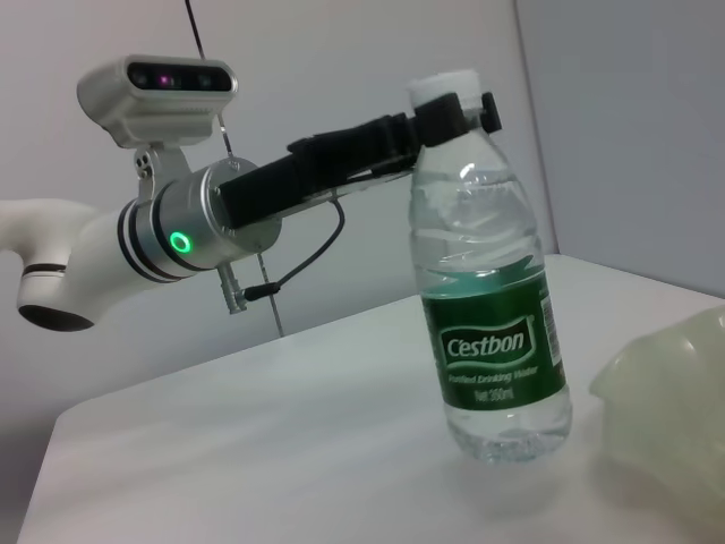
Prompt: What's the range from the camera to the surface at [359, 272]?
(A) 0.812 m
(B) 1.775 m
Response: A

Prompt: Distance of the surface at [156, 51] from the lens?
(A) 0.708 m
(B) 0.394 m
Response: A

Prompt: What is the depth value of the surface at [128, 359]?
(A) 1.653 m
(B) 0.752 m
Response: B

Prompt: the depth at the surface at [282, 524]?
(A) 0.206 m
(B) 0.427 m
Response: B

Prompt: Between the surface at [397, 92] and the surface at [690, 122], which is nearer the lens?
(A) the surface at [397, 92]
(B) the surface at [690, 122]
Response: B

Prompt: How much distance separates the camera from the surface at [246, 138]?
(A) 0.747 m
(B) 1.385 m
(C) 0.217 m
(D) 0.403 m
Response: A

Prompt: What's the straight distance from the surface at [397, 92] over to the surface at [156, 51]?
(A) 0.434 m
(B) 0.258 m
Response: B

